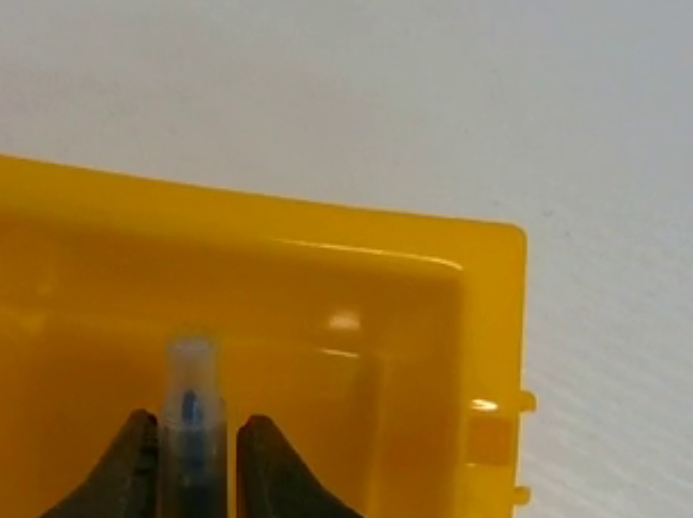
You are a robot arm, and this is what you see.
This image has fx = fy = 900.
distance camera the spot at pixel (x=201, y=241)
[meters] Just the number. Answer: 0.146
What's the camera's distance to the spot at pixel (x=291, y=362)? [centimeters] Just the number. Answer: 20.8
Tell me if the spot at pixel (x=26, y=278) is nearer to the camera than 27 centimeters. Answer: Yes.
